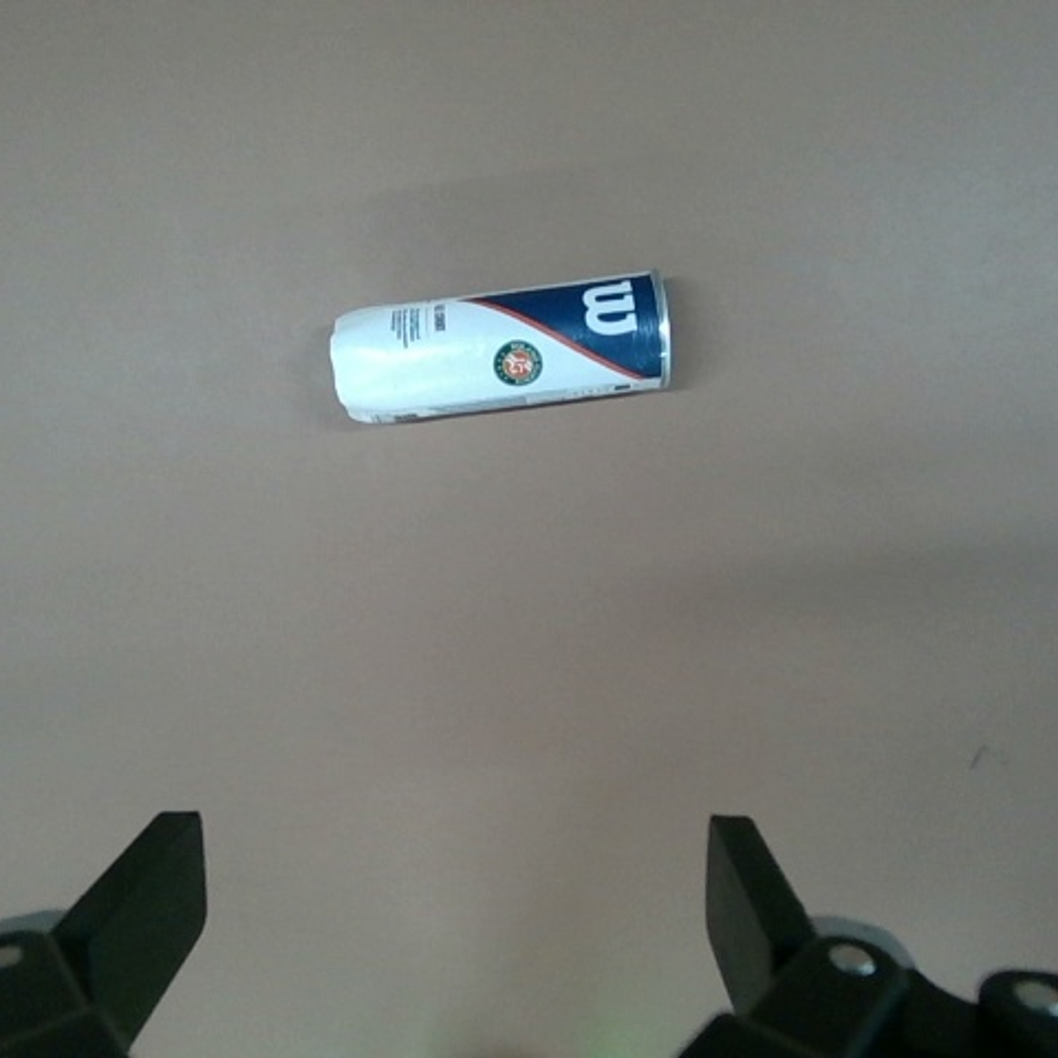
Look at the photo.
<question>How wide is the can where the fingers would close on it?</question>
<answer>2.8 inches</answer>
